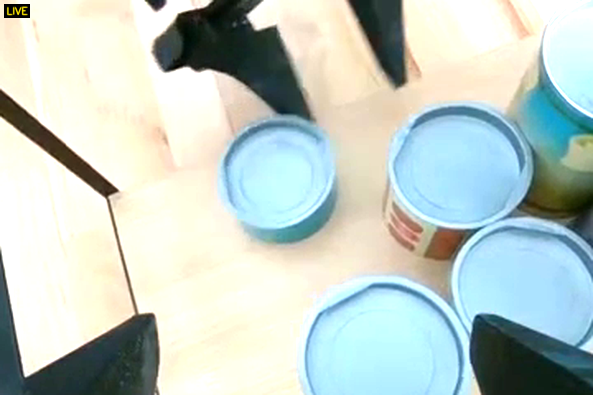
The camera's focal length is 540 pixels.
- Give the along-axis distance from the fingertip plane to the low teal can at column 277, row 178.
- approximately 19.3 cm
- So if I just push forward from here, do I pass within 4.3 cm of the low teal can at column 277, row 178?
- yes
